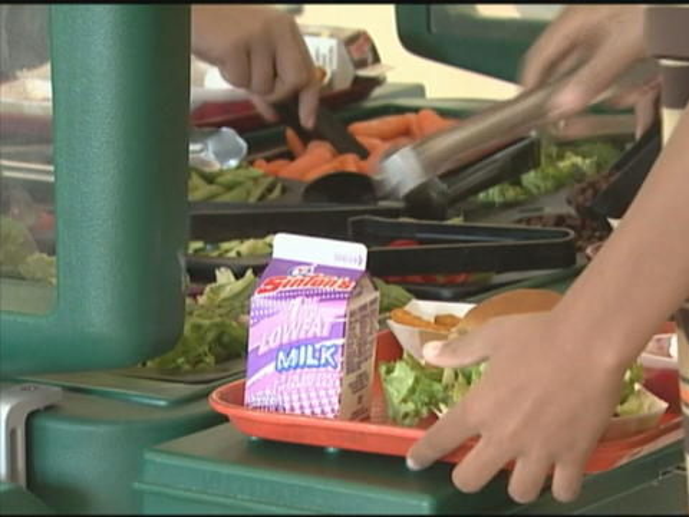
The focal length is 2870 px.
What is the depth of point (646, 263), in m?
1.556
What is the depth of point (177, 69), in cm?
174.4
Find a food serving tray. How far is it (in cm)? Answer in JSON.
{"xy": [402, 435], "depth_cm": 168.4}
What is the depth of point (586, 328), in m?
1.572
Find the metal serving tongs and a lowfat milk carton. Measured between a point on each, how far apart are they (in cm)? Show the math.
Metal serving tongs: pixel (480, 134), depth ~ 224.3 cm
Lowfat milk carton: pixel (313, 331), depth ~ 171.1 cm
Gap across the image ~ 17.4 cm
Depth gap = 224.3 - 171.1 = 53.2 cm
Straight-line distance = sqrt(gap across the image**2 + depth gap**2) = sqrt(17.4**2 + 53.2**2) = 56.0 cm
